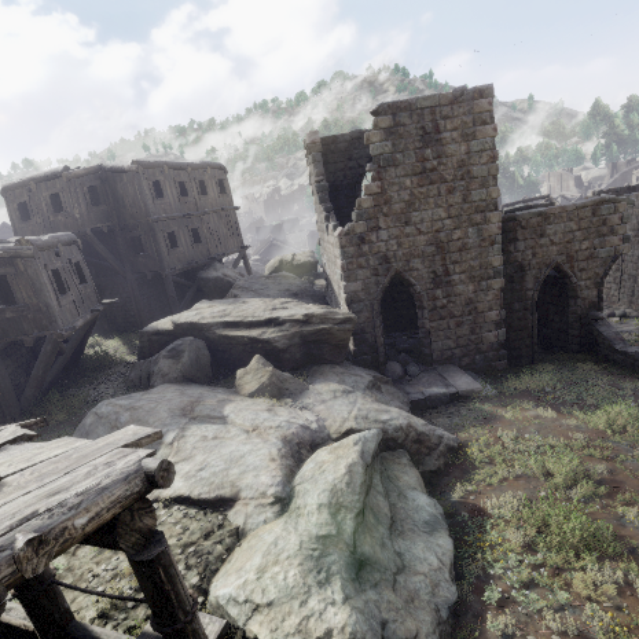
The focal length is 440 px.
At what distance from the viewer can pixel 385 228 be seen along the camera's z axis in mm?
16041

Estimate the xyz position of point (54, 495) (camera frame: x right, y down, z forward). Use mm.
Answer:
(-2290, 1518, 3666)

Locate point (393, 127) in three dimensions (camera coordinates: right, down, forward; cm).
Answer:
(251, -656, 1529)

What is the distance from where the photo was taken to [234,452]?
363 inches

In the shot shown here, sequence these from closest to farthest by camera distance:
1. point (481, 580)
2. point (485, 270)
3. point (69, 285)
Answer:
point (481, 580) → point (69, 285) → point (485, 270)

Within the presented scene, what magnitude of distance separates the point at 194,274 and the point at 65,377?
13.0 meters

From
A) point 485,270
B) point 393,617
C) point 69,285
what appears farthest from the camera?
point 485,270

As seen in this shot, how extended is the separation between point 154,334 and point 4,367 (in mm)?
4822

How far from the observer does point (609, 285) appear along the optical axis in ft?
100

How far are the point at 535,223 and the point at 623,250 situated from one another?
158 inches

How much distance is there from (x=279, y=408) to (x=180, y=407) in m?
2.59

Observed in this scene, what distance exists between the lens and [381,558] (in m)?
7.32

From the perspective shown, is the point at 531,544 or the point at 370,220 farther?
the point at 370,220

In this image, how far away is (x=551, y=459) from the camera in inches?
422

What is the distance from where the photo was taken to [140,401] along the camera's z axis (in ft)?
38.6

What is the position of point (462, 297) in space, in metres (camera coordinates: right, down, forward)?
(5.41, -0.82, 17.01)

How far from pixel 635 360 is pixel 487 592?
1390cm

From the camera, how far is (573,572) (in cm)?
742

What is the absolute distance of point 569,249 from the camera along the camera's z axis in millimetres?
18284

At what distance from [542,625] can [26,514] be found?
7.19 meters

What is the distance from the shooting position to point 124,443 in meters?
4.91

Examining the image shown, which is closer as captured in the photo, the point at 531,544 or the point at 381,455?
the point at 531,544

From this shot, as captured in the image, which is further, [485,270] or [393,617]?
[485,270]
